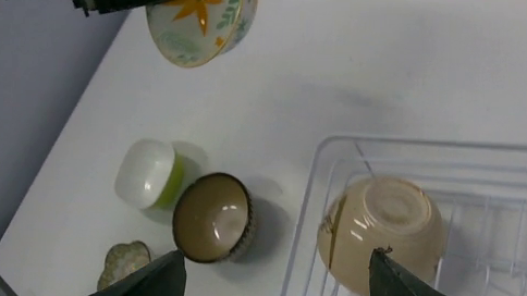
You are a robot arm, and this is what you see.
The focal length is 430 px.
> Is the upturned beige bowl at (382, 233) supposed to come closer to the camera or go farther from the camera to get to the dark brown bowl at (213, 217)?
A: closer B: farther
B
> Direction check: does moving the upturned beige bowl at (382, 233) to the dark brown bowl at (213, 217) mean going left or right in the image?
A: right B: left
B
